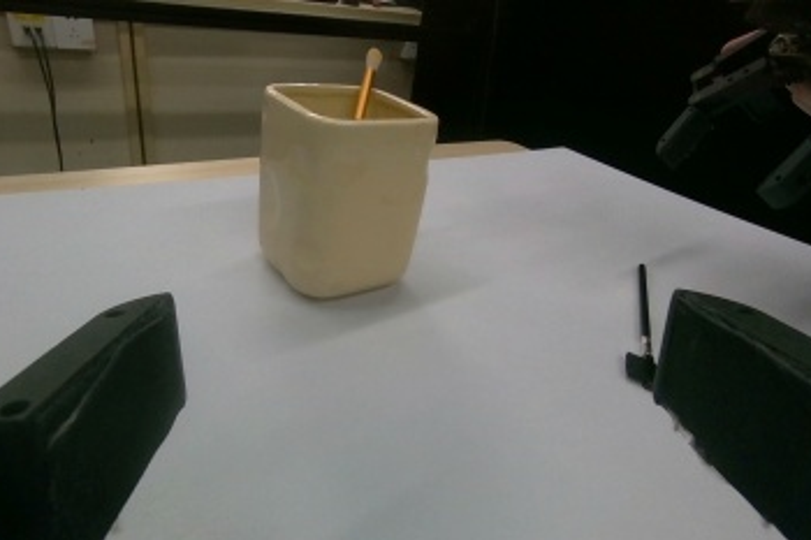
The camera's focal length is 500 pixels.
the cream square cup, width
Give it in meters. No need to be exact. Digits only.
0.10
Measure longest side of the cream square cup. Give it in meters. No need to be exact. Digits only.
0.14
